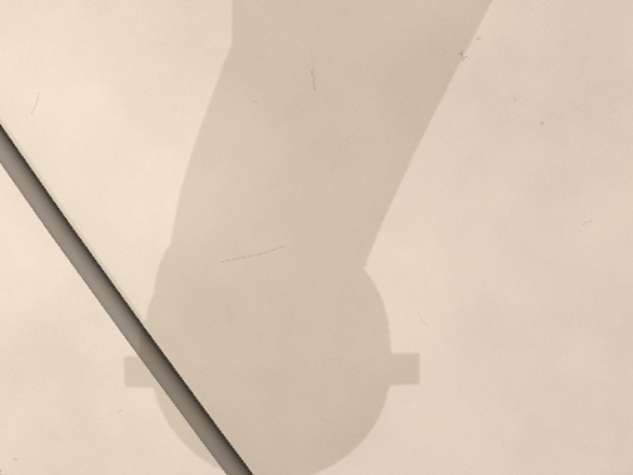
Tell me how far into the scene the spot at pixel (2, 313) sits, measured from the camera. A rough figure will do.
The depth is 19 centimeters.
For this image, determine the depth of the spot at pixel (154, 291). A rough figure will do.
The camera is 19 centimeters from the spot at pixel (154, 291).
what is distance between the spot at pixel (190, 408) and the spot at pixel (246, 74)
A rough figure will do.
Roughly 11 centimeters in a straight line.
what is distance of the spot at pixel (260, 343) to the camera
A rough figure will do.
Maybe 19 centimeters.
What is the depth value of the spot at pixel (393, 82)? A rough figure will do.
Maybe 18 centimeters.
